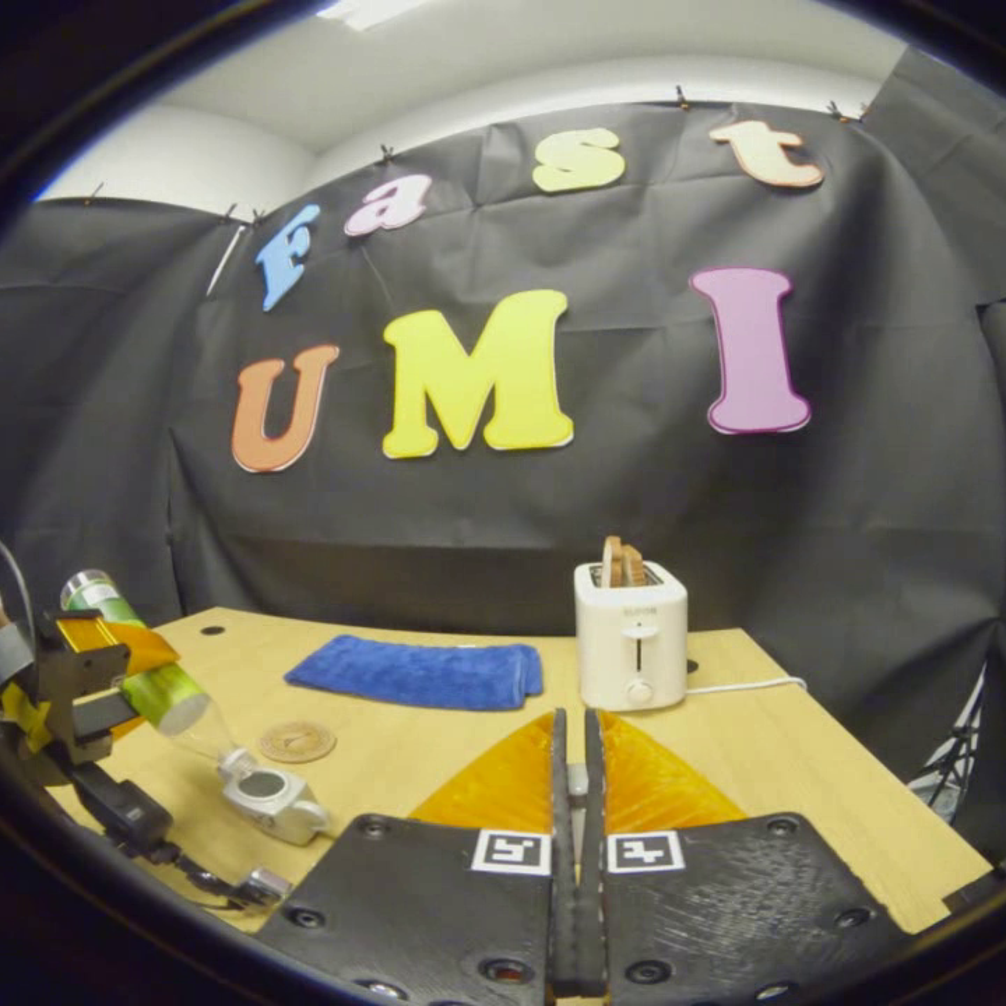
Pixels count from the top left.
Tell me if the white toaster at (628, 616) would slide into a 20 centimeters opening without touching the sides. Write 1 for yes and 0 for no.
1
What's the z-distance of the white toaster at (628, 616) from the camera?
44.4 centimeters.
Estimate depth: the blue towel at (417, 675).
57.9 centimeters.
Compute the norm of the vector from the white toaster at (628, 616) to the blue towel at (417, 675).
31.9 centimeters.
